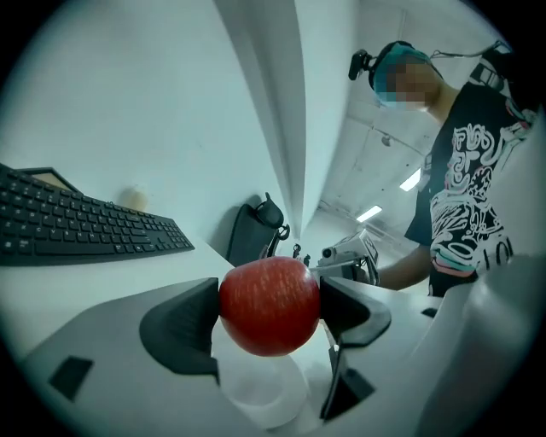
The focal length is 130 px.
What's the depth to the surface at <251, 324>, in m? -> 0.078 m.
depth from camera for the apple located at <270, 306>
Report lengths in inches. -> 3.2 in.
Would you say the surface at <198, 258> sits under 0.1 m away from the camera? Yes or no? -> No.
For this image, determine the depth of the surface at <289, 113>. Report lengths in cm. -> 56.0 cm.
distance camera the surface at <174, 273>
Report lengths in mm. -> 207 mm.
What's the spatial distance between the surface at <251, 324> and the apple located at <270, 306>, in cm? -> 2.1 cm.
